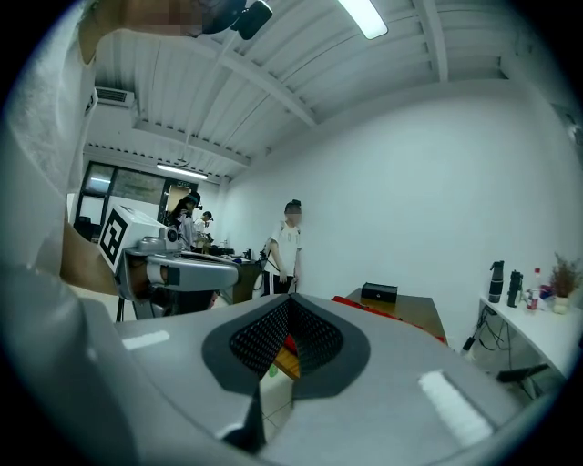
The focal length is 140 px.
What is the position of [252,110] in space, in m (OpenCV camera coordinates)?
(-0.547, -1.647, 1.513)

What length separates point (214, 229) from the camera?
3.51 m

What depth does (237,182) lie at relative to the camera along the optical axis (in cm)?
313.5

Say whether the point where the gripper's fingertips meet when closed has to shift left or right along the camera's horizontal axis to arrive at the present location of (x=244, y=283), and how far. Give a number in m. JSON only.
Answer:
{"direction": "left", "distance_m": 0.657}

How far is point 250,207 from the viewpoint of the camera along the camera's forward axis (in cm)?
244.6

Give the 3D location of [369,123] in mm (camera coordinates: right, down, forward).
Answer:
(782, -1085, 1087)

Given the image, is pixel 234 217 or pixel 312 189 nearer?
pixel 312 189

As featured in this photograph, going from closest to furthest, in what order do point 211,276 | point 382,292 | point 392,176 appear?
point 211,276 → point 382,292 → point 392,176

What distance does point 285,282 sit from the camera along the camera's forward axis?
129.9 cm

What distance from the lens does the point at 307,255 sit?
1462 mm

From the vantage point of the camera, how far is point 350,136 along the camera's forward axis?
4.036ft

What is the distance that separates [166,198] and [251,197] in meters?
2.76

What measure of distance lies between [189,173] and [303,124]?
2.84m

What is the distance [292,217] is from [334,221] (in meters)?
0.43

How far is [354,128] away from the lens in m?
1.20

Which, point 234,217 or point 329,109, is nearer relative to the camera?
point 329,109

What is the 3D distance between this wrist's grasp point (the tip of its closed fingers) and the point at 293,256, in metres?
1.33

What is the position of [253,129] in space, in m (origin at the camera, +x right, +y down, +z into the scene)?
(-0.626, -1.622, 1.902)

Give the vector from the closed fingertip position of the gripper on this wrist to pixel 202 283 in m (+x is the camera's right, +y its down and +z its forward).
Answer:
(-0.085, 0.002, 0.015)

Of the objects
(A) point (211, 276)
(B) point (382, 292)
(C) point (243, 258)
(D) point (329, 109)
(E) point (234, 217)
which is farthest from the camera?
(E) point (234, 217)

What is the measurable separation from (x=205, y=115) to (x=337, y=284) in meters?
2.84

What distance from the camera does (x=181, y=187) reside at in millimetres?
3215

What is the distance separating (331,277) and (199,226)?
2703 mm

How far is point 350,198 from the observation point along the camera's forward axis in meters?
1.20

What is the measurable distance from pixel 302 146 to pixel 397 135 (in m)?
1.16

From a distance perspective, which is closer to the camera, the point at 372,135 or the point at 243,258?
the point at 372,135

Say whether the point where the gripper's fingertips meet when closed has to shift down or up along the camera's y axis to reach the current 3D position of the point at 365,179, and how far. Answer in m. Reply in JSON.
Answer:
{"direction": "up", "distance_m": 0.500}
